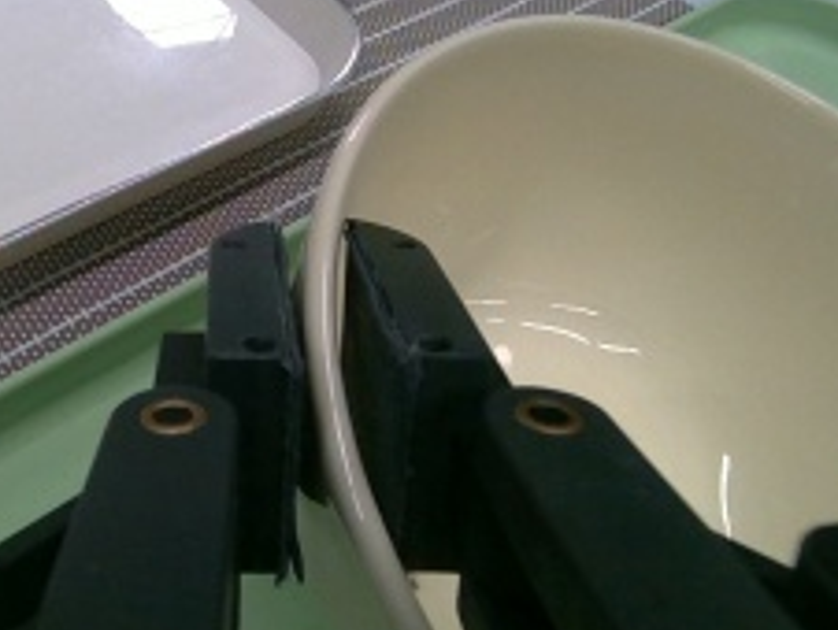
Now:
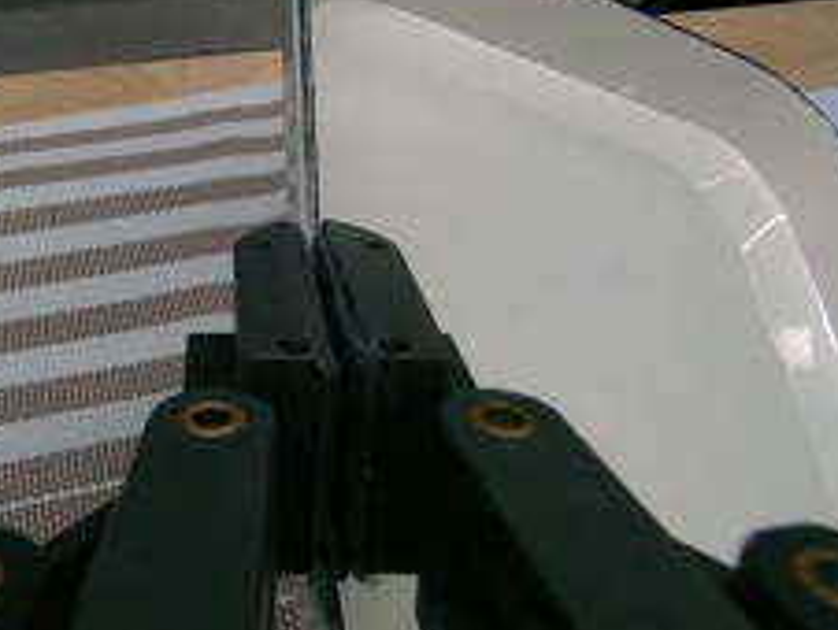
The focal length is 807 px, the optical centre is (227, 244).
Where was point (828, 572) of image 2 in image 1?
on the gripper
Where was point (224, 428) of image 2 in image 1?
on the gripper
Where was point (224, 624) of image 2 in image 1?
on the gripper
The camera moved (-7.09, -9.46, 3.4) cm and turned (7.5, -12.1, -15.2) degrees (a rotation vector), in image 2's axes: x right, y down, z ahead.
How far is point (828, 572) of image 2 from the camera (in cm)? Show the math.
In image 1: it moves with the camera, so can't triangulate
Estimated depth ≈ 5.5 cm
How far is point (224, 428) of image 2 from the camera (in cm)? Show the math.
In image 1: it moves with the camera, so can't triangulate
Estimated depth ≈ 7.0 cm
